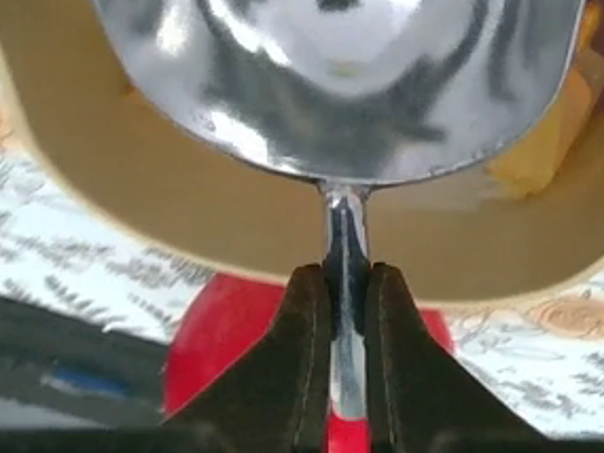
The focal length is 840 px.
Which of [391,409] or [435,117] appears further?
[435,117]

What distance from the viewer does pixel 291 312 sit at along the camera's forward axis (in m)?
0.118

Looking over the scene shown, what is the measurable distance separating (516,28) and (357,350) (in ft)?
0.178

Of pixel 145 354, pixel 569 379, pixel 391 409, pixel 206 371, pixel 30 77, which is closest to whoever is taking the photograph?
pixel 391 409

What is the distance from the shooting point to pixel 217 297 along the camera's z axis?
0.215m

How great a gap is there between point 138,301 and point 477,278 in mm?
168

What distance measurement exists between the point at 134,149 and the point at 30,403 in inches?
11.99

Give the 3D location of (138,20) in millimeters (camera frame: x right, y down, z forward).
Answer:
(-20, -26, 103)

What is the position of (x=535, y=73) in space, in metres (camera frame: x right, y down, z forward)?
(0.030, -0.020, 0.106)

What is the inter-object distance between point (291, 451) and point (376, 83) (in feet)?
0.181

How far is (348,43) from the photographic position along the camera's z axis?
0.107m

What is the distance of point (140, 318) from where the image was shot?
0.310 metres

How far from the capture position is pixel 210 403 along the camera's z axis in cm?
8.9

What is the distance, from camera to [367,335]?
110 mm

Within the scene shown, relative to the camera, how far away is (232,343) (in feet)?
0.650

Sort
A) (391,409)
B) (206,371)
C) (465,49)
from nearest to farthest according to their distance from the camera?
(391,409) < (465,49) < (206,371)

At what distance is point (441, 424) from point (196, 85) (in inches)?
2.19

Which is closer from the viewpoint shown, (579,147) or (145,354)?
(579,147)

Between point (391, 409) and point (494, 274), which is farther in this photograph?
point (494, 274)

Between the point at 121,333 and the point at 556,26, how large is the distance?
262 mm

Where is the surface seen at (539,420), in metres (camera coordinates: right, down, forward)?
(0.091, 0.074, 0.317)

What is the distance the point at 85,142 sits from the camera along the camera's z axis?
0.151 metres

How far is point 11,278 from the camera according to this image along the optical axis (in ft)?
0.991
